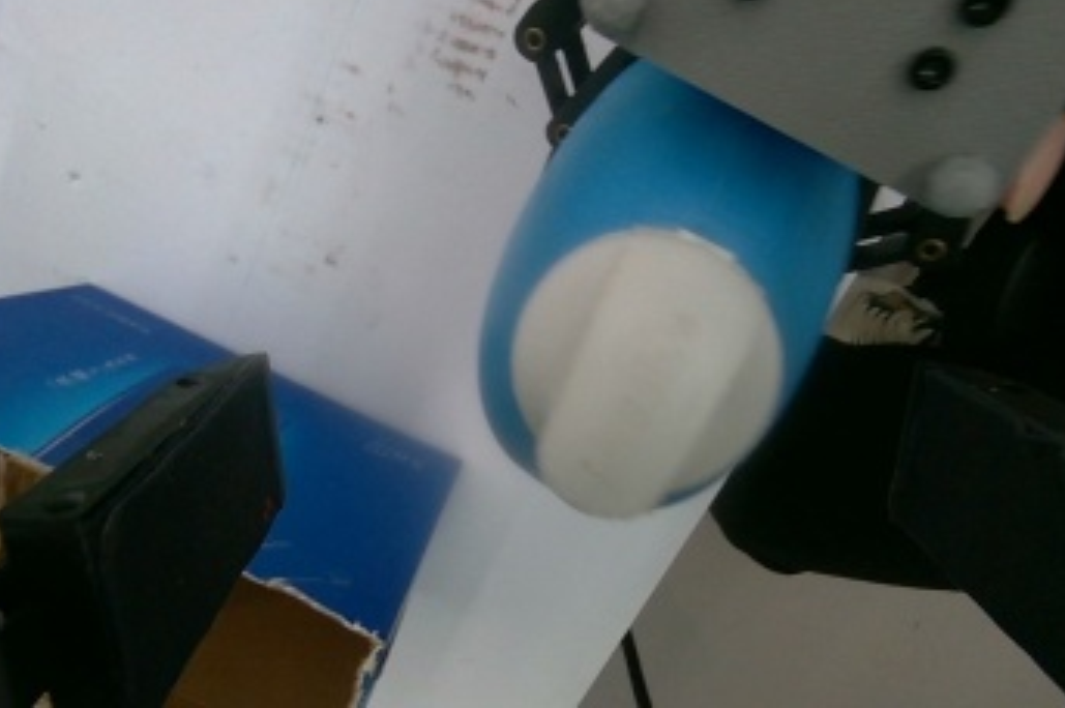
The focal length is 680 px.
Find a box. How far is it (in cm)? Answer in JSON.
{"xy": [4, 374], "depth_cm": 27.9}
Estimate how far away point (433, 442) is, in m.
0.40
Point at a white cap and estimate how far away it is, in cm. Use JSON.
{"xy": [644, 361], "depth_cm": 8.2}
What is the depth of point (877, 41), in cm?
7.5
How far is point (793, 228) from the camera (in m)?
0.10
